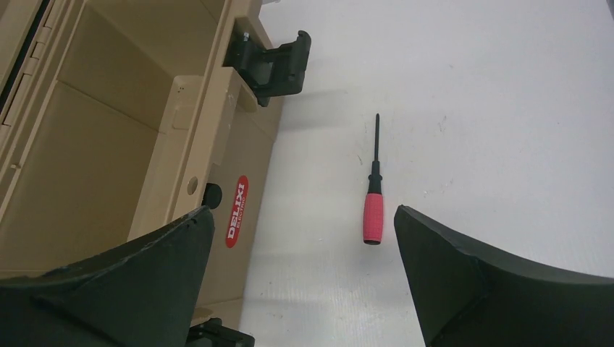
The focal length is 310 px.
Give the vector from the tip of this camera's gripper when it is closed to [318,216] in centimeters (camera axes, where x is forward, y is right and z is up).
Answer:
(22.6, 1.7, -3.4)

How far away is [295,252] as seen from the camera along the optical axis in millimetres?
371

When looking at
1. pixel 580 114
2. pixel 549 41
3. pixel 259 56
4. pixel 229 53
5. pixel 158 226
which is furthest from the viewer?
pixel 158 226

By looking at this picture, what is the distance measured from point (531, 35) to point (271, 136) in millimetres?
337

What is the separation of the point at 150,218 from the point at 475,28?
1.648 feet

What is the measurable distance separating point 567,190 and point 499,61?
0.166m

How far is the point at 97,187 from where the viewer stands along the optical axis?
38.7cm

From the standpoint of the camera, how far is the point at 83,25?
35.8 cm

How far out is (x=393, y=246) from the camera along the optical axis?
1.122 ft

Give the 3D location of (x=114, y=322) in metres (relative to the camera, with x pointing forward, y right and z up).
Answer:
(0.073, -0.045, -0.036)

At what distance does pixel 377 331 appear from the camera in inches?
12.70

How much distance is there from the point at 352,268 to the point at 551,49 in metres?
0.340

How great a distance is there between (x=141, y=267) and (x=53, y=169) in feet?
1.127

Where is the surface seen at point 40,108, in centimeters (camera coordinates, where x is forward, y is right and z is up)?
(32.7, -28.1, 6.9)

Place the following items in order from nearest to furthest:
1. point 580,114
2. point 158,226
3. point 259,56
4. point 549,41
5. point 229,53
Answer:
point 229,53 → point 259,56 → point 580,114 → point 549,41 → point 158,226

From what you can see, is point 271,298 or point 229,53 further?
point 271,298

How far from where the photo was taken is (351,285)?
1.125 feet

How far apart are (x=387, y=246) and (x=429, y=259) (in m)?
0.244

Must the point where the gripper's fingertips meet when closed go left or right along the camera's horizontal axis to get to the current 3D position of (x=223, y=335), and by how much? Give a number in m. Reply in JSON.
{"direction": "left", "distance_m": 0.061}

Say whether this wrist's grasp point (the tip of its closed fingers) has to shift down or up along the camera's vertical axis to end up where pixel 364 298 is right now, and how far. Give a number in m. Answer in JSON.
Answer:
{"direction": "down", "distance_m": 0.118}

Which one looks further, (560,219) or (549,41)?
(549,41)

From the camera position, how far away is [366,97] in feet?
1.328

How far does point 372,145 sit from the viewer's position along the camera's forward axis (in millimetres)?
383

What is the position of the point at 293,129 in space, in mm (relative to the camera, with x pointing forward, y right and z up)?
(421, -17, 59)

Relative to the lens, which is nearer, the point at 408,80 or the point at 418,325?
the point at 418,325

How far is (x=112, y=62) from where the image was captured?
39.4 centimetres

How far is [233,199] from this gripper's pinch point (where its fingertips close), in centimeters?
19.1
